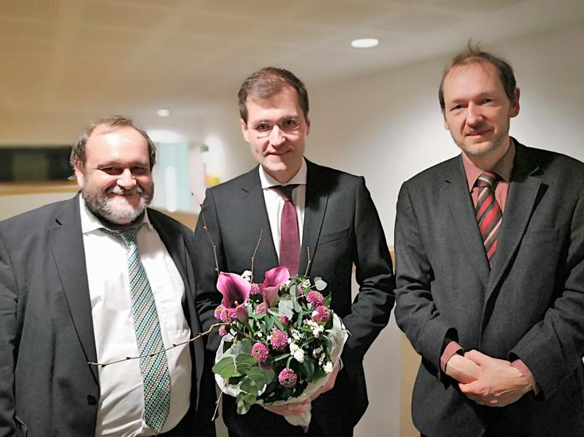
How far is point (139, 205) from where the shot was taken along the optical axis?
1.77 m

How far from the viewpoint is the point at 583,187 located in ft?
5.41

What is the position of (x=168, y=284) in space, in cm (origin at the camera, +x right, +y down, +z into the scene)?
(-43, 23, 183)

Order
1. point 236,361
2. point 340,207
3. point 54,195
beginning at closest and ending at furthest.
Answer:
point 236,361, point 340,207, point 54,195

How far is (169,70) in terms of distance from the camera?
238 cm

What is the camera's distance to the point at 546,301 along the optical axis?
64.3 inches

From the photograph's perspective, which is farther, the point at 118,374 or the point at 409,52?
the point at 409,52

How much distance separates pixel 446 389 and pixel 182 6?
1.81 m

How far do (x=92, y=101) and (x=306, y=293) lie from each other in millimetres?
1340

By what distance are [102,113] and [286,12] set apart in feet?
3.00

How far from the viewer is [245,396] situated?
153cm

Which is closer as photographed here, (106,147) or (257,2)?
(106,147)

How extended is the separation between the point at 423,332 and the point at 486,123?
0.71 metres

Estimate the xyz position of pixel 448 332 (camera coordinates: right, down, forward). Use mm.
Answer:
(493, 361, 1672)

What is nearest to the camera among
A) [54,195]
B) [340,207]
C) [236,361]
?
[236,361]

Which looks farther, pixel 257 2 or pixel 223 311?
pixel 257 2

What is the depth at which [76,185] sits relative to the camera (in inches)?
87.0

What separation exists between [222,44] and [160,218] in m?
0.91

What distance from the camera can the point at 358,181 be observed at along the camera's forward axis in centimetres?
187

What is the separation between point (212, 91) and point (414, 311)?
136cm

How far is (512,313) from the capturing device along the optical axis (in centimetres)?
164

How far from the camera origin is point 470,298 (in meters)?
1.67

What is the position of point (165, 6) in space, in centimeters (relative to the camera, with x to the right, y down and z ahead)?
(-53, -89, 220)
